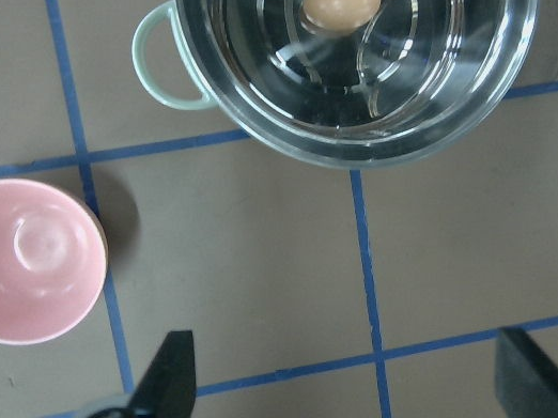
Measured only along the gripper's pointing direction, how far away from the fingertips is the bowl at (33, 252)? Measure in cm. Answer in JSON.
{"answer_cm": 26.9}
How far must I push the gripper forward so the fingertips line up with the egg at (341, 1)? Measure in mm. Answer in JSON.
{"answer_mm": 227}
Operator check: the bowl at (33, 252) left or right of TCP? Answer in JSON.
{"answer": "left"}
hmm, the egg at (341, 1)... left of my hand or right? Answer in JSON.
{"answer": "right"}
